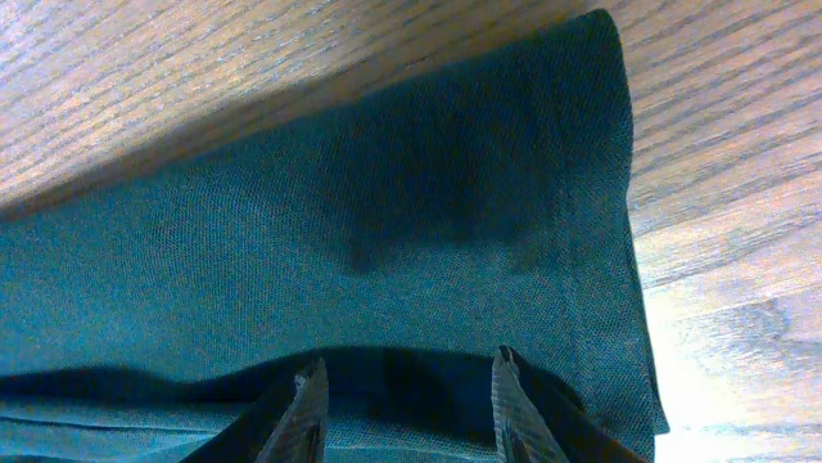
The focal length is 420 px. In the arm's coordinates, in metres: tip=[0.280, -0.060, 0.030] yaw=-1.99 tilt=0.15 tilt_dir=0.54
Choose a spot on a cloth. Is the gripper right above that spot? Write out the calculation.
Cloth: at (398, 233)
Where the gripper would land: (422, 299)
Offset right in the image ≈ -0.007 m
Offset up in the image ≈ 0.023 m
Image right, in the arm's axes = (cos(yaw), sin(yaw)) = (cos(-1.99), sin(-1.99)) = (-0.407, -0.913)
Image up, in the arm's axes = (-sin(yaw), cos(yaw)) = (0.913, -0.407)
Move = offset right × image right + offset up × image up = -0.007 × (-0.407, -0.913) + 0.023 × (0.913, -0.407) = (0.024, -0.003) m
Goal = tip + move = (0.280, -0.060) + (0.024, -0.003) = (0.304, -0.063) m
Length of the move = √(0.024² + (-0.003)²) = 0.024 m
Lined up (within 0.02 m)? 0.024 ≥ 0.02, so no
